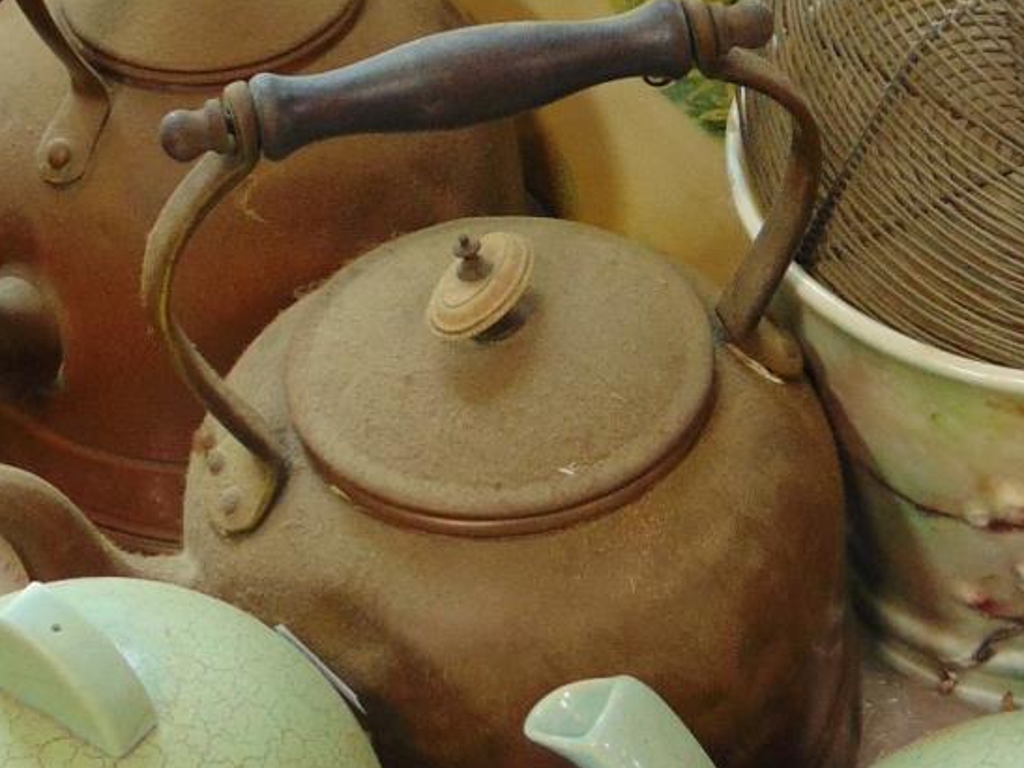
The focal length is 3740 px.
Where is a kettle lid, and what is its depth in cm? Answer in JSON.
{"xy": [500, 375], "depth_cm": 101.8}
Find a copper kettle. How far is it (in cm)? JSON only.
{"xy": [515, 493], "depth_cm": 100.3}
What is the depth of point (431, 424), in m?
1.01
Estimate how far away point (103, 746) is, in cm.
91.7
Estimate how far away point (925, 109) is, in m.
1.09
